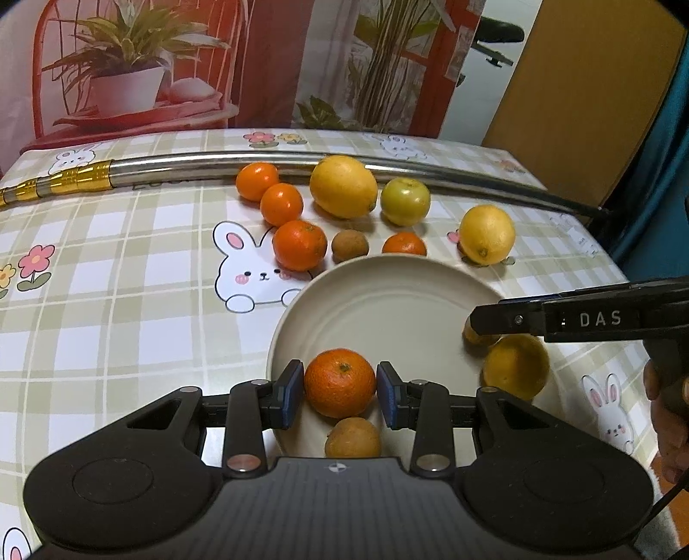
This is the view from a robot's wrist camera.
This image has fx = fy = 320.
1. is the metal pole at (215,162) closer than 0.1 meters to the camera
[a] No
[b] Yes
a
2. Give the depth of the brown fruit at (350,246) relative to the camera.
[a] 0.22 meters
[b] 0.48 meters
a
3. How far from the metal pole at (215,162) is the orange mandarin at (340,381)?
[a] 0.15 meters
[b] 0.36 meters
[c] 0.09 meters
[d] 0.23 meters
d
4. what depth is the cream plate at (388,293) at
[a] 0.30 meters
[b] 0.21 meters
b
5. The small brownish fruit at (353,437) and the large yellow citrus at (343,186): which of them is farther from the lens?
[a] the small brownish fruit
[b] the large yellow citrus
b
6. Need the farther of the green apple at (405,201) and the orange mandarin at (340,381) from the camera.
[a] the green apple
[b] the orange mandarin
a
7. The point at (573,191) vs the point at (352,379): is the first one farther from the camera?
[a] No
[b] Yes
b
